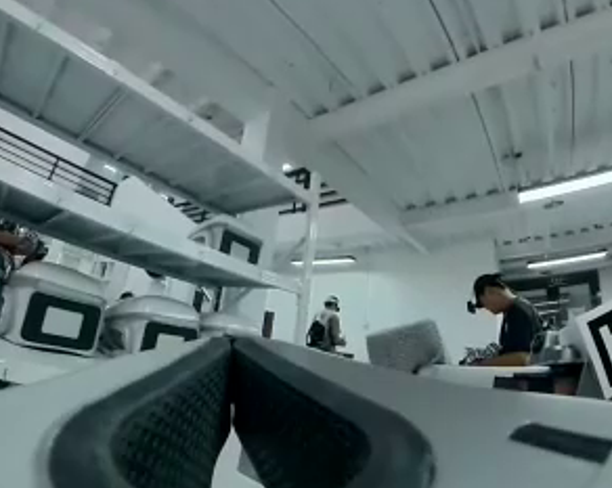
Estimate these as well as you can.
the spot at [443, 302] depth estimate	4.51m
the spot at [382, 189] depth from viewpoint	3.57m
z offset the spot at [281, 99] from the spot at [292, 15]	0.67m
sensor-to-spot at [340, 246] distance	5.04m
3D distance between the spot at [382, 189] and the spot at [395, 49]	1.89m
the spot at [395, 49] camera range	1.80m
